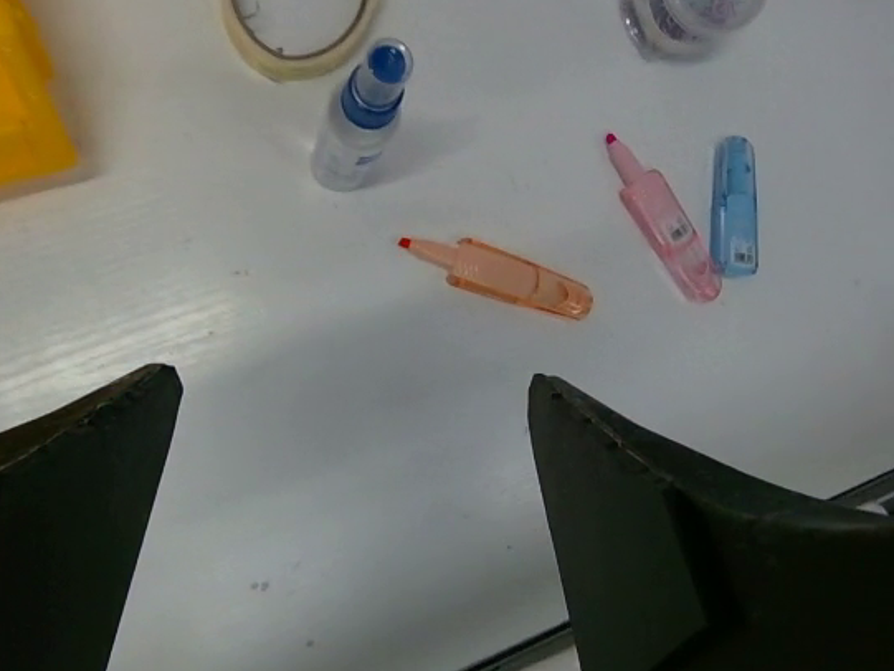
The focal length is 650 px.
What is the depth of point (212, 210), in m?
0.334
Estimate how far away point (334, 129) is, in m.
0.273
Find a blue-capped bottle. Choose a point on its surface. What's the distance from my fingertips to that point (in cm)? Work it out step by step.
Where the fingertips would meet: at (348, 386), depth: about 14.9 cm
Blue-capped bottle: at (362, 121), depth: about 25.4 cm
Ahead = object depth - fingertip depth = 25.4 - 14.9 = 10.5 cm
Right of the fingertips: about 0.1 cm
Down from the fingertips: about -9.2 cm
Distance = sqrt(ahead^2 + right^2 + down^2) = sqrt(10.5^2 + 0.1^2 + (-9.2)^2) = 14.0 cm
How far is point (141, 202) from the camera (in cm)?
32.7
